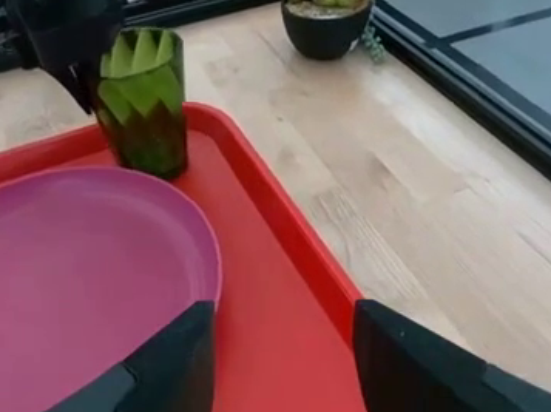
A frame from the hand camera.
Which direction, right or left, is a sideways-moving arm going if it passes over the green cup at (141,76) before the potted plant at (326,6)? right
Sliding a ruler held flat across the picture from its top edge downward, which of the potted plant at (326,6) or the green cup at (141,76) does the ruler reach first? the potted plant
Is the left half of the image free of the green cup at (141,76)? no
